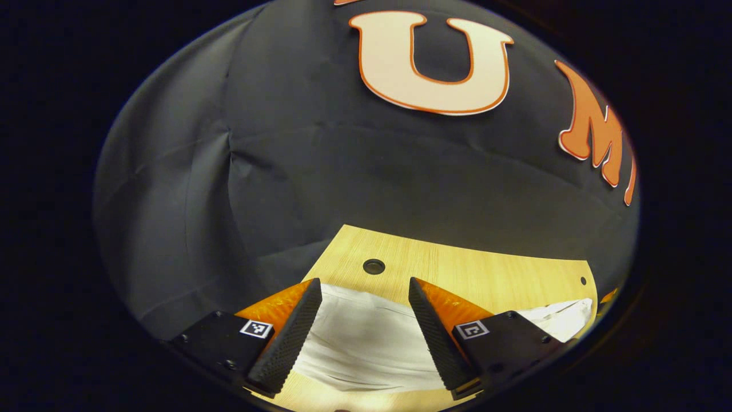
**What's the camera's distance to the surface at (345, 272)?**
38.9 centimeters.

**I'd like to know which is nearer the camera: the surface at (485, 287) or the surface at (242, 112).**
The surface at (242, 112).

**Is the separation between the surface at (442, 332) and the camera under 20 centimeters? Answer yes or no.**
Yes.

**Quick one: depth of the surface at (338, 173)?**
35.3 centimeters.

